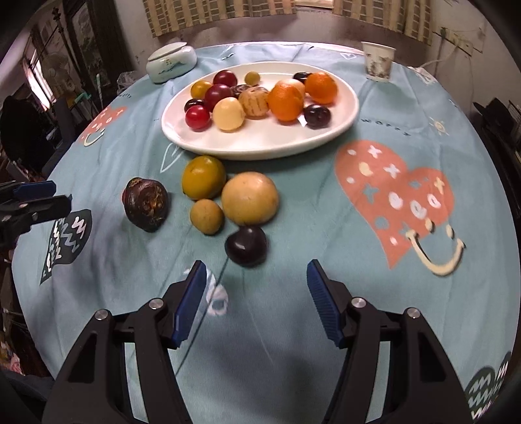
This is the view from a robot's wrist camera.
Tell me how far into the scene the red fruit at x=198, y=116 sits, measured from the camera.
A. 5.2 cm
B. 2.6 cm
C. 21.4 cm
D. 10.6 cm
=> C.
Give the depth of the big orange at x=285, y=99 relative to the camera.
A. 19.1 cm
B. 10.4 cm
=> A.
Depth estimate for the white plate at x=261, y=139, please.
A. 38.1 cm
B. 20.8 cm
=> B.
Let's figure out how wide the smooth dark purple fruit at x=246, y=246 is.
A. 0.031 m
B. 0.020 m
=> A.
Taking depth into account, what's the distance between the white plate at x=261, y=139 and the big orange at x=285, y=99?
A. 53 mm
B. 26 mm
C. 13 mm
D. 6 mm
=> A.
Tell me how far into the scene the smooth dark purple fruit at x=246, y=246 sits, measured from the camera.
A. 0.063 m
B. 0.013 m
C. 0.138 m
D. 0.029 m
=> C.
